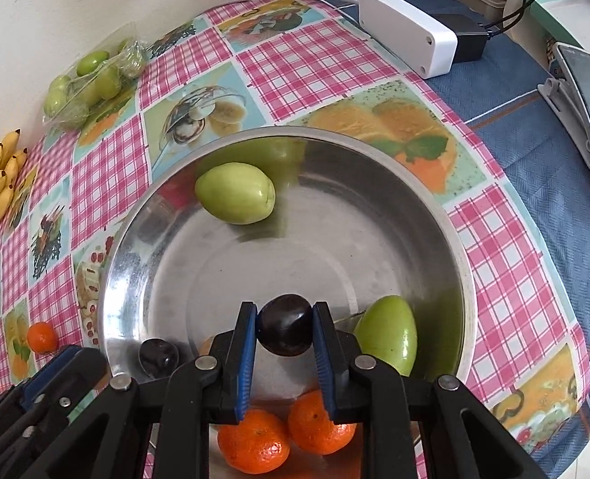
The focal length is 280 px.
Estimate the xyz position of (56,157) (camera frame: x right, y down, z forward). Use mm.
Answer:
(-357, -124, 292)

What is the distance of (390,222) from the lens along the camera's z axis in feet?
0.517

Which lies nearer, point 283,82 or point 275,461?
point 275,461

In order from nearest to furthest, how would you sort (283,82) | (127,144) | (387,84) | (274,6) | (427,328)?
1. (427,328)
2. (387,84)
3. (283,82)
4. (127,144)
5. (274,6)

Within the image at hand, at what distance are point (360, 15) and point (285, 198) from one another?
225mm

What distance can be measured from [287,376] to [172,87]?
0.985 ft

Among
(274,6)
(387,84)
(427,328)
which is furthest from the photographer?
(274,6)

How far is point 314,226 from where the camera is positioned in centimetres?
17.6

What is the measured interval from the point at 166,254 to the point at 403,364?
17.1 cm

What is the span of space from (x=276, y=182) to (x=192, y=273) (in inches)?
3.37

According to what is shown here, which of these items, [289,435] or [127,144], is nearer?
[289,435]

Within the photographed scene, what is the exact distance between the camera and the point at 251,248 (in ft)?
0.597

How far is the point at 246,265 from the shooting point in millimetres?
179

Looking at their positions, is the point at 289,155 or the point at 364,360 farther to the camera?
the point at 289,155

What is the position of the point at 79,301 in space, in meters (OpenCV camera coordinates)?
(-0.205, 0.060, 0.204)

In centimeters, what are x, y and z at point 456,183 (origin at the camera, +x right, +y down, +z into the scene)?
(11.0, -3.7, 16.4)

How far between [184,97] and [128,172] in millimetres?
95

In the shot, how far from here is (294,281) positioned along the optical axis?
0.170 metres

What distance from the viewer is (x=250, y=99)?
0.735 ft

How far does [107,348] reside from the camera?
0.487ft

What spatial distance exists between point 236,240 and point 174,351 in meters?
0.086

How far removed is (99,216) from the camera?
0.226 meters

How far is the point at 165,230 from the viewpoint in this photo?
188 millimetres
